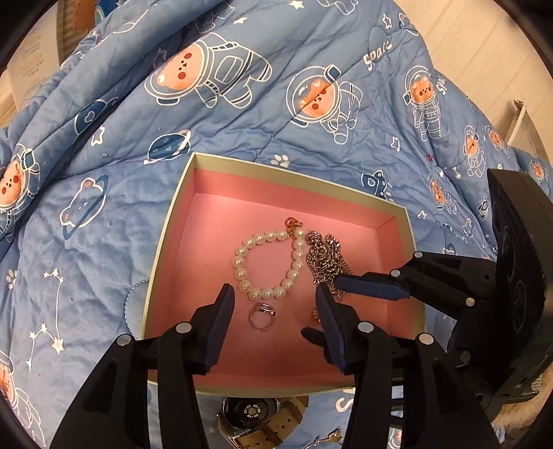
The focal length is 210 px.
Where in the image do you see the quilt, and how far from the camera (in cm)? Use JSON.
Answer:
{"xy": [241, 114], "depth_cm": 19.0}

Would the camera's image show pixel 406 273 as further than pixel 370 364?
Yes

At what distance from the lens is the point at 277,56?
0.15m

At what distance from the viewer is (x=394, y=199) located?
0.26 metres

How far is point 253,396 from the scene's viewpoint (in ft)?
0.27

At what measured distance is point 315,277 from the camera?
175 mm

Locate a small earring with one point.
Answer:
(329, 440)

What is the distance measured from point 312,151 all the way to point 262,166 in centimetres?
10.6

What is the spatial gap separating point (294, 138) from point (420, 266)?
180 mm

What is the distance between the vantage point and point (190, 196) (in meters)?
0.16

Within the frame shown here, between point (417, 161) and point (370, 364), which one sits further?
point (417, 161)

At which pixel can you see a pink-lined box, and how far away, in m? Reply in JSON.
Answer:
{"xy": [345, 382], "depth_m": 0.105}

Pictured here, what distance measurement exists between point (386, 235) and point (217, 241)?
168mm

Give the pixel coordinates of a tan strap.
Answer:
(283,423)

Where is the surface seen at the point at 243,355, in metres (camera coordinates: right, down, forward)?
(-0.023, 0.088, 0.132)

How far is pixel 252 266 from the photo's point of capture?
164 mm

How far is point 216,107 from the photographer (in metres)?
0.17

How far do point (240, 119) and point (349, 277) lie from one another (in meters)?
0.18

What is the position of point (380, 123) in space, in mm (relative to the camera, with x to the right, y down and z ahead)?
(152, -159, 252)

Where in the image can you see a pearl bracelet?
[241, 274]

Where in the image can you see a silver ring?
[262,316]

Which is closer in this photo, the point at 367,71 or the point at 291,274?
the point at 291,274

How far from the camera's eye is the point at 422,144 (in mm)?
289
